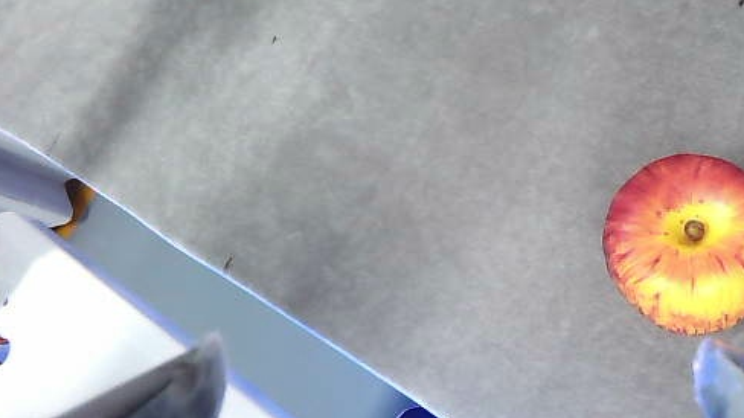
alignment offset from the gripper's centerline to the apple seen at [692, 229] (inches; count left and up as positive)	[-3.5, -1.0]
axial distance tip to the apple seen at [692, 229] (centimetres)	13.3
